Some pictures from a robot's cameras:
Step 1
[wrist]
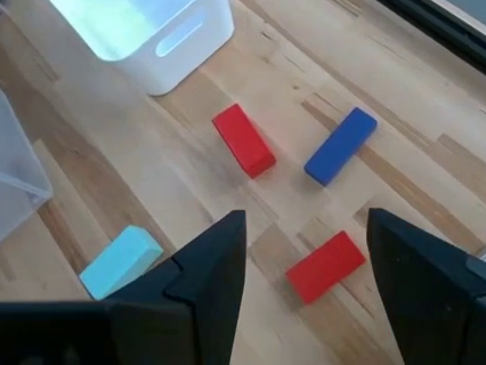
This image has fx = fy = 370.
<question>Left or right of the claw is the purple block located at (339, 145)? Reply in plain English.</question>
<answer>To line up with the purple block located at (339, 145), the gripper must shift right.</answer>
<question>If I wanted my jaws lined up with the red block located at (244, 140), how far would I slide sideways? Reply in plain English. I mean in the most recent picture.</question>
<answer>To line the gripper up with the red block located at (244, 140), it needs to move 4.0 cm to the left.</answer>
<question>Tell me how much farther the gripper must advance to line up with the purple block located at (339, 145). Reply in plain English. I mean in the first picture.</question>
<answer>The along-axis distance from the fingertips to the purple block located at (339, 145) works out to 22.0 cm.</answer>
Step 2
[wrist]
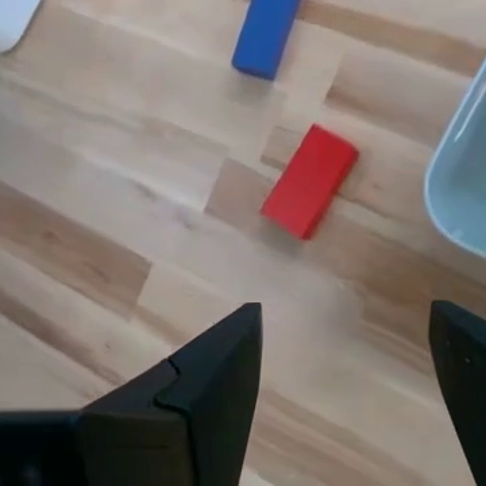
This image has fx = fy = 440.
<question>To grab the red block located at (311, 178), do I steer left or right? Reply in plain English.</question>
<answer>Aligning the TCP with the red block located at (311, 178) requires a shift to the left.</answer>
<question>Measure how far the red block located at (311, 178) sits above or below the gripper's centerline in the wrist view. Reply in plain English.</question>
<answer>Relative to where the jaws point in the wrist view, the red block located at (311, 178) is 0.3 cm up.</answer>
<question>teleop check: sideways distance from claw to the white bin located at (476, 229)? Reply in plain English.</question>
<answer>The lateral offset of the white bin located at (476, 229) from the gripper fingertips is 8.2 cm to the right.</answer>
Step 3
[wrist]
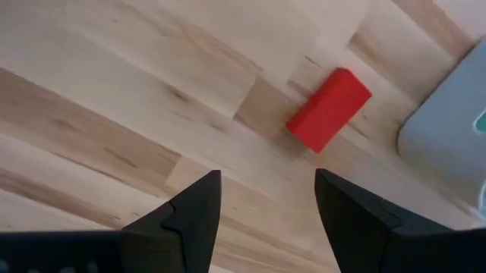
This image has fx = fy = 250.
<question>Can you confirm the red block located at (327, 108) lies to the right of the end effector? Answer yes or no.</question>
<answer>Yes</answer>
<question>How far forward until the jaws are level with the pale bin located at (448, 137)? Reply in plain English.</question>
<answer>Measured along the approach axis, the fingertips are short of the pale bin located at (448, 137) by 6.2 cm.</answer>
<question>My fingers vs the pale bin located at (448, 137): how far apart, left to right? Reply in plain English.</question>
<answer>The horizontal offset in the image from the tool tip to the pale bin located at (448, 137) is 12.7 cm to the right.</answer>
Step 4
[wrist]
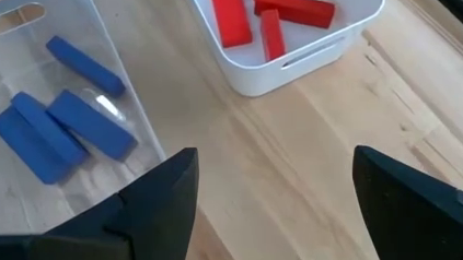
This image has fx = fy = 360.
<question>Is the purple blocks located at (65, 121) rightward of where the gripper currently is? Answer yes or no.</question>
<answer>No</answer>
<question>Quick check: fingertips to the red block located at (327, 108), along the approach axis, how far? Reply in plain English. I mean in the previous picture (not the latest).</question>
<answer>The axial distance from the jaws to the red block located at (327, 108) is 8.1 cm.</answer>
